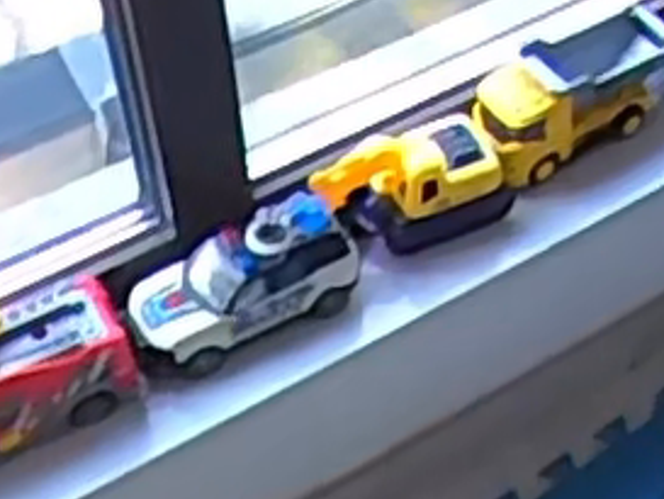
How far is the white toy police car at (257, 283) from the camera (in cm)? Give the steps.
Edges: (133, 338), (351, 234)
Real span: about 19.1 cm
Span in the image = sqrt((351 - 133)^2 + (338 - 234)^2) = 242 px
Focal length: about 1530 px
Depth = focal length * real span / span in the image = 1530 * 19.1 / 242 = 120.8 cm
